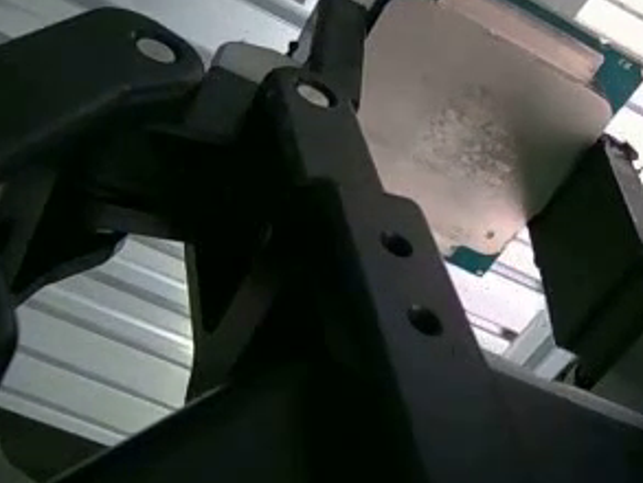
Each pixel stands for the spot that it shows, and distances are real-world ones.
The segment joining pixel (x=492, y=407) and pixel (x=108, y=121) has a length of 50 mm.
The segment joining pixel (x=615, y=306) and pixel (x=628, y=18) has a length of 281 mm.
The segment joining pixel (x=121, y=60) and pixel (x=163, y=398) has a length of 485 mm.
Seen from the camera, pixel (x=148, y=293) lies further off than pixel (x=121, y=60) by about 408 mm.
